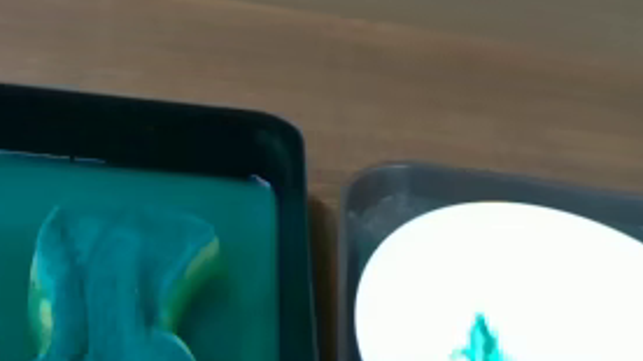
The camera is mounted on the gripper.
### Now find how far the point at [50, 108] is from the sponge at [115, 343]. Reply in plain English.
The Euclidean distance from the sponge at [115, 343] to the point at [50, 108] measures 0.155 m.

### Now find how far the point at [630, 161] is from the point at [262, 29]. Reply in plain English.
The Euclidean distance from the point at [262, 29] to the point at [630, 161] measures 0.284 m.

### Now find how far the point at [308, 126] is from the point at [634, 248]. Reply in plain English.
The Euclidean distance from the point at [634, 248] to the point at [308, 126] measures 0.203 m.

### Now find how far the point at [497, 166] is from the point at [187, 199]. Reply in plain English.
The Euclidean distance from the point at [187, 199] to the point at [497, 166] measures 0.197 m.

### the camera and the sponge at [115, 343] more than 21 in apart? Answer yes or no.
No

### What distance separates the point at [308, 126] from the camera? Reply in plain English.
The estimated depth of the point at [308, 126] from the camera is 0.473 m.

